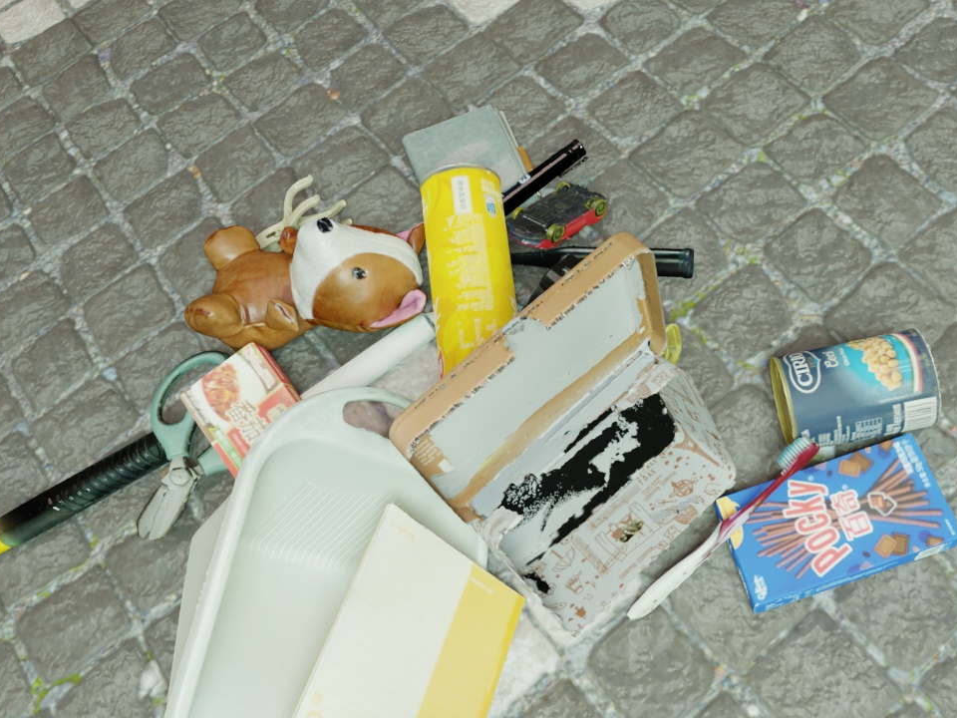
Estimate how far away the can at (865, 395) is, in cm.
68.6
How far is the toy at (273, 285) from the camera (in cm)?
79.6
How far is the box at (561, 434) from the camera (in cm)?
59.5
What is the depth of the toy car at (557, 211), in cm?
81.3
